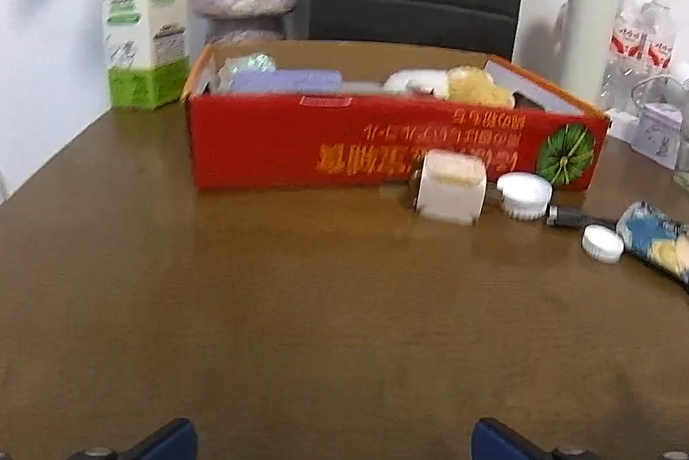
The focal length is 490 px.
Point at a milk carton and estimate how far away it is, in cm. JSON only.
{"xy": [144, 10], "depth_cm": 40.8}
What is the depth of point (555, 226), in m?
0.321
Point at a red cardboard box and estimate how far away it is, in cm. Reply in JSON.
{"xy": [394, 154], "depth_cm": 32.2}
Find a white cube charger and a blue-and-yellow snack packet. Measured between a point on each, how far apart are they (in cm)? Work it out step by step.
White cube charger: at (450, 187), depth ~ 29.8 cm
Blue-and-yellow snack packet: at (666, 249), depth ~ 28.0 cm
Difference in the image plane ~ 15.8 cm
Depth difference = 29.8 - 28.0 = 1.8 cm
Straight-line distance = sqrt(difference in the image plane**2 + depth difference**2) = sqrt(15.8**2 + 1.8**2) = 15.9 cm
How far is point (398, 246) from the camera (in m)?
0.282
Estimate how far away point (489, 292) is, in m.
0.254
